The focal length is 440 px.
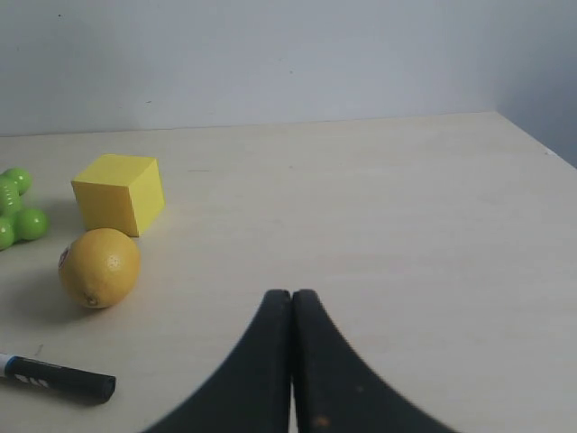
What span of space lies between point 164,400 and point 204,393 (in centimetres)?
25.4

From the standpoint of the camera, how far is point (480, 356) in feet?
1.058

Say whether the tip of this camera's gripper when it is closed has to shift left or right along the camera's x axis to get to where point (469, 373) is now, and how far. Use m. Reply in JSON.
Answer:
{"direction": "right", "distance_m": 0.124}

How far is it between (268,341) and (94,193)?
384 mm

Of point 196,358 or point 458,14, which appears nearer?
point 196,358

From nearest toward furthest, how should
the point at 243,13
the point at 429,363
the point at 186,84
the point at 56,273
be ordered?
1. the point at 429,363
2. the point at 56,273
3. the point at 243,13
4. the point at 186,84

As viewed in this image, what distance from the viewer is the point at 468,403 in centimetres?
29.1

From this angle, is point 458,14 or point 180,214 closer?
point 180,214

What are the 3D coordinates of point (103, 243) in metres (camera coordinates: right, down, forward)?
(-0.142, 0.034, 0.346)

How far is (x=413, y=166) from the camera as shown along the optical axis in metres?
0.562

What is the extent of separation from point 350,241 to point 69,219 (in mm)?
291

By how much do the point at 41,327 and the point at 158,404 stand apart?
12.4 centimetres

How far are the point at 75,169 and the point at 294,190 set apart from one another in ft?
0.917

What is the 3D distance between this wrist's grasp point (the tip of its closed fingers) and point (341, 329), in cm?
23.5

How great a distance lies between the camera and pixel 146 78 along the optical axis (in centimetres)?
62.4

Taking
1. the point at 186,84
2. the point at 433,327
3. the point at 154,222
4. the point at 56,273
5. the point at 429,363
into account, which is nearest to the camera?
the point at 429,363

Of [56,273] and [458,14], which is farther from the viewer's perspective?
[458,14]

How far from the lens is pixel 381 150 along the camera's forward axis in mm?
602

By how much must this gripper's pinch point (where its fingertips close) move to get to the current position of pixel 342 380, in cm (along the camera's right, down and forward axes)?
(0.8, -0.3, -4.5)

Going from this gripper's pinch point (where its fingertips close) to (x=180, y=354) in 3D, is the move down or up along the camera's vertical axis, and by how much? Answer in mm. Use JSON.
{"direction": "down", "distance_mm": 79}

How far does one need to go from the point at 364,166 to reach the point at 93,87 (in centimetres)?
39.1

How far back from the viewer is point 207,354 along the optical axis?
0.323m

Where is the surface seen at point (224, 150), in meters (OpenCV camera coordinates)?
(-0.086, -0.066, 0.605)

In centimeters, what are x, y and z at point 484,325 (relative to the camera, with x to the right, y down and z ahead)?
(15.3, 9.8, 34.7)

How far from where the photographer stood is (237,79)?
0.637 metres

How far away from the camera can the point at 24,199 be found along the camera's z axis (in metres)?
0.503

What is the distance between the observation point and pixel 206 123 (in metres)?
0.671
